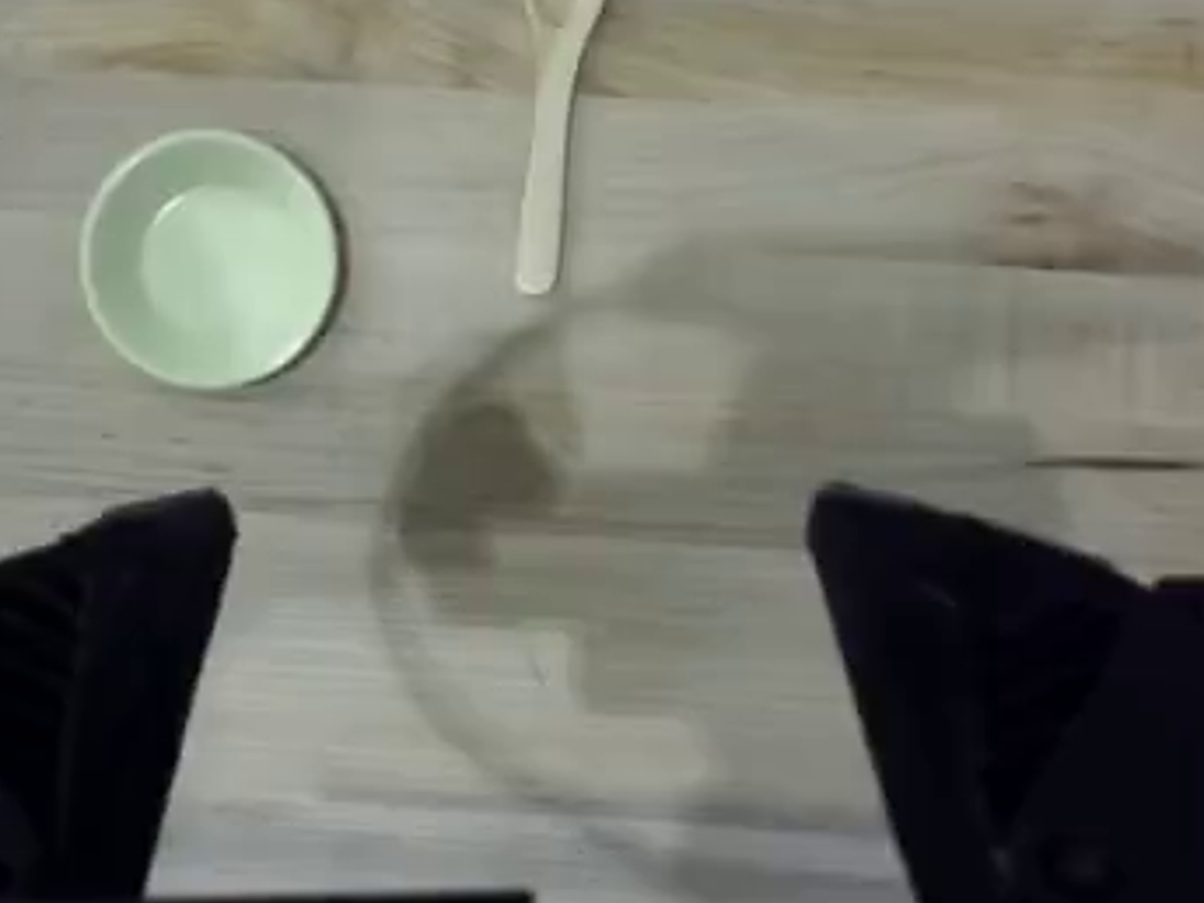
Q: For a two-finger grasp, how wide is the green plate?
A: 81 millimeters.
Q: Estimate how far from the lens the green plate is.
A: 398 millimeters.
